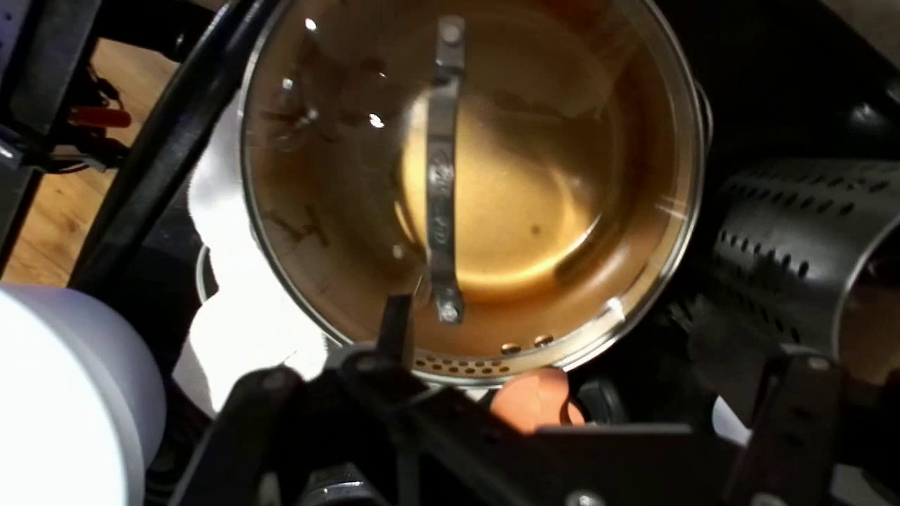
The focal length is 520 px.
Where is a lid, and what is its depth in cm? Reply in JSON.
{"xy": [576, 148], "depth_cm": 35.1}
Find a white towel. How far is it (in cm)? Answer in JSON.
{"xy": [254, 332], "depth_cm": 36.5}
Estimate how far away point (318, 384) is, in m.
0.12
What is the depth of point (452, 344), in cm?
32.5
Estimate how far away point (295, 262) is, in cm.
30.0
